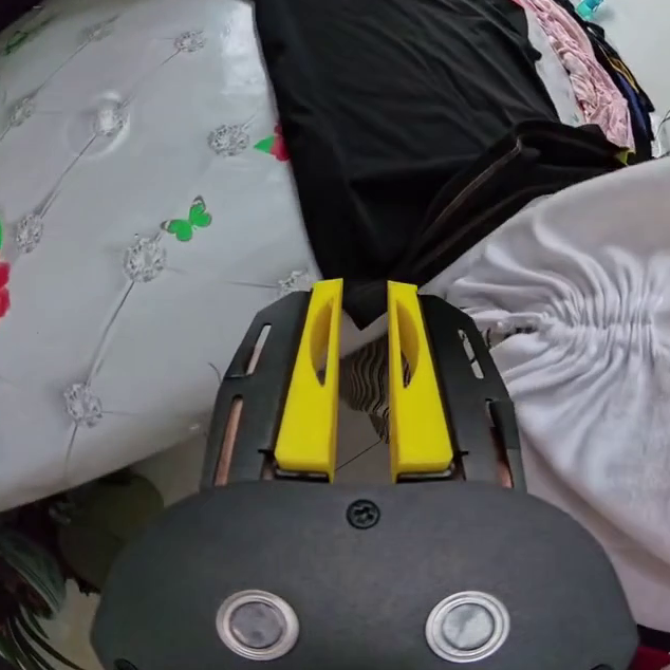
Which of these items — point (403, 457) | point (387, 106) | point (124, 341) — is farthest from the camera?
point (387, 106)

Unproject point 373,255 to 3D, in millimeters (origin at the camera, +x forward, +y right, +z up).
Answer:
(221, 29, 61)

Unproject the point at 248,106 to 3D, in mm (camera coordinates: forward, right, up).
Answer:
(201, -81, 190)

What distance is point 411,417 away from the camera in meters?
0.074

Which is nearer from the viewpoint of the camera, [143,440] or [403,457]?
[403,457]

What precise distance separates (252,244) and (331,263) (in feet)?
0.201

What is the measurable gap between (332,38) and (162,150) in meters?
0.215

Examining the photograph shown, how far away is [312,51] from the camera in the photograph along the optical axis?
8.18 inches

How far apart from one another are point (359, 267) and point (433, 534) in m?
0.200

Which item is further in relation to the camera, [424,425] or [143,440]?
[143,440]

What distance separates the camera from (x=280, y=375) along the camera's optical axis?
0.085 metres

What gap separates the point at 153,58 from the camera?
0.167m

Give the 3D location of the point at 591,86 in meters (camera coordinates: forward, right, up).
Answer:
(0.365, 0.615, 0.580)

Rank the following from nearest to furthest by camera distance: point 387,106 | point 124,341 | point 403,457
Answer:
point 403,457, point 124,341, point 387,106

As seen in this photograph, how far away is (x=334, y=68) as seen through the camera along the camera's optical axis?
0.216m

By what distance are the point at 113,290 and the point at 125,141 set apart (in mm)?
120

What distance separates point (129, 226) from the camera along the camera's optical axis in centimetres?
18.0

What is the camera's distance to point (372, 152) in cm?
22.7

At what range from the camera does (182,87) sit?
0.181 m

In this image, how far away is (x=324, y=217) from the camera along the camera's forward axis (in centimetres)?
21.7

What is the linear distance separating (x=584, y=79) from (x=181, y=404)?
97.3cm

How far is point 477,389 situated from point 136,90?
0.322 metres

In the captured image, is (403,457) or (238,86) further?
(238,86)
